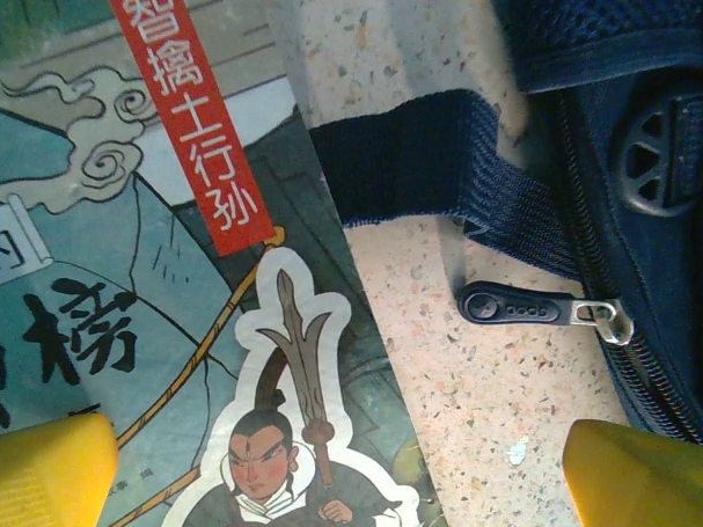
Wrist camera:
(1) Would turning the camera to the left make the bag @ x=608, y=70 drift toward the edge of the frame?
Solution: Yes
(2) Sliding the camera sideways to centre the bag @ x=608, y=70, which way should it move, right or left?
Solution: Right
